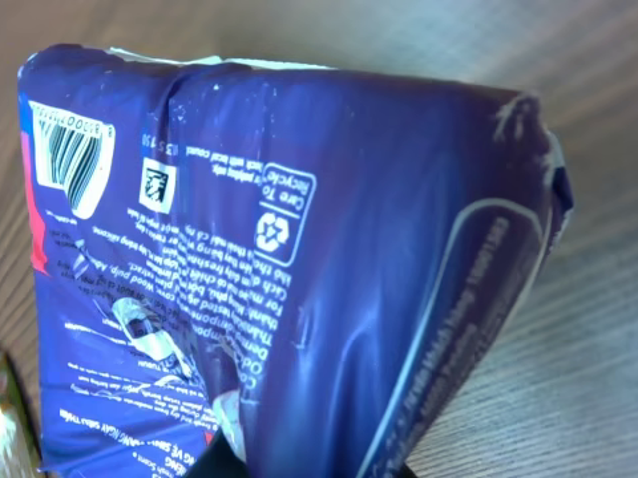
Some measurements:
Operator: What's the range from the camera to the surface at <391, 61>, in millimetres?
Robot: About 155 mm.
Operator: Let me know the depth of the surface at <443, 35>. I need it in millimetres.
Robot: About 147 mm.
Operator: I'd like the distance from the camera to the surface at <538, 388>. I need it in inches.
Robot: About 6.8 in.
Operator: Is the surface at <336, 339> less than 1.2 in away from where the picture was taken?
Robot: No.
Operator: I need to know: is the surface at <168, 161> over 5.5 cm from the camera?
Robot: Yes.
